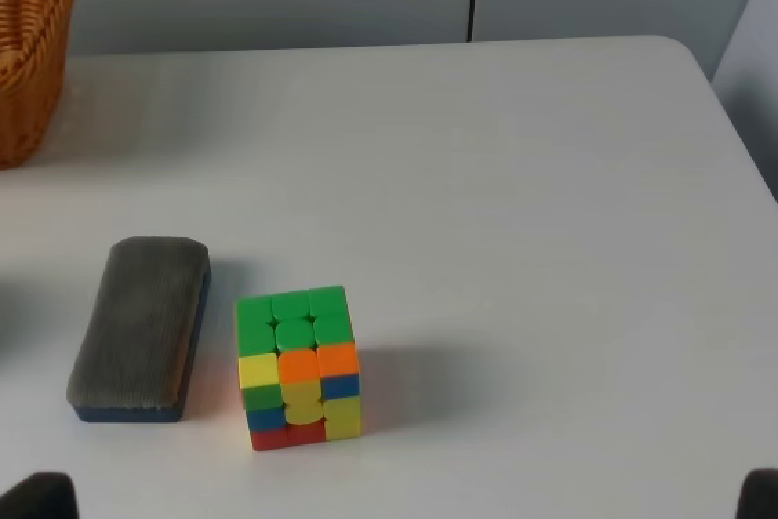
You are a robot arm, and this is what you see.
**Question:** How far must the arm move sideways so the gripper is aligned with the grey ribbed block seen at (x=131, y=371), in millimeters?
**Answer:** Left: 115 mm.

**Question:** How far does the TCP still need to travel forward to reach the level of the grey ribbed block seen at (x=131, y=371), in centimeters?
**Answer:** 26.9 cm.

